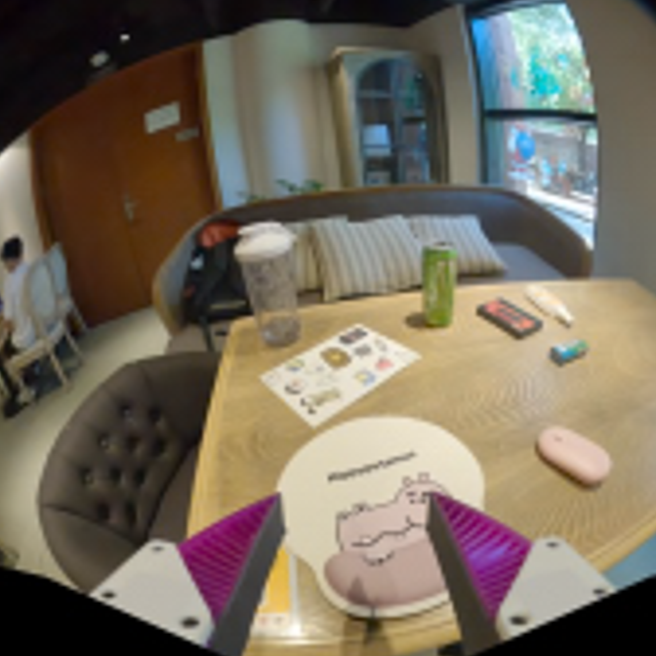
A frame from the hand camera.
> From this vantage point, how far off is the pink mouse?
296 millimeters
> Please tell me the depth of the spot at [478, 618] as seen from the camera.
57 millimeters
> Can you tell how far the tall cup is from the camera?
543 millimeters
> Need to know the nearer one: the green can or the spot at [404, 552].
The spot at [404, 552]
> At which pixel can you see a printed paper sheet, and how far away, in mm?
[333, 372], 526 millimeters
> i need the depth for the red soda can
I don't see a red soda can.
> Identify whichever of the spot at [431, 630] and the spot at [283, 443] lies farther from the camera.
The spot at [283, 443]
